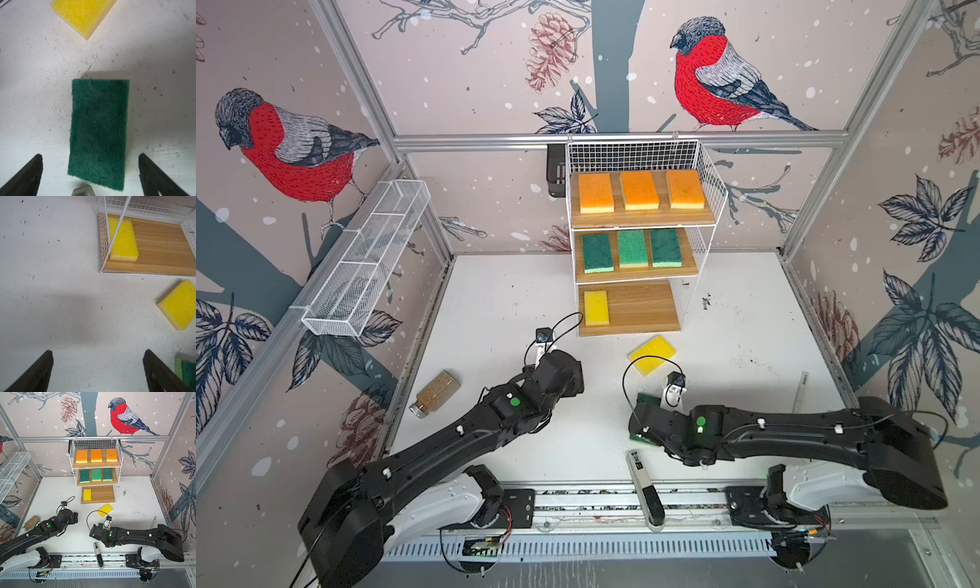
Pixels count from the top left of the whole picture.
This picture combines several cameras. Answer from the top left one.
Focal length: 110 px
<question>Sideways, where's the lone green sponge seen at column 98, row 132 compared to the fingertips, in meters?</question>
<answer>Should be 0.010 meters to the right.</answer>
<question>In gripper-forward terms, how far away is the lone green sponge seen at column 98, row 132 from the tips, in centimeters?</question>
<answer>Around 3.6 centimeters forward.</answer>
